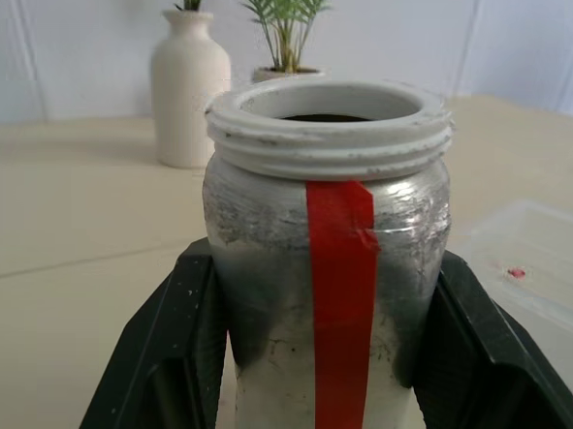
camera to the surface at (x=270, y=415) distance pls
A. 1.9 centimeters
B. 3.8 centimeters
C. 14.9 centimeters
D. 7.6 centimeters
D

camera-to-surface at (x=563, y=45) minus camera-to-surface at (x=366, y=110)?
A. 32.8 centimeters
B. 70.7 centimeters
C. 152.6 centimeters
B

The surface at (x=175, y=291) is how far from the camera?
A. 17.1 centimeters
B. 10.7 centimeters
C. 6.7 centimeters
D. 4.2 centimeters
C

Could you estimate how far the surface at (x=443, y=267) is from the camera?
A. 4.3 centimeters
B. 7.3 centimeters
B

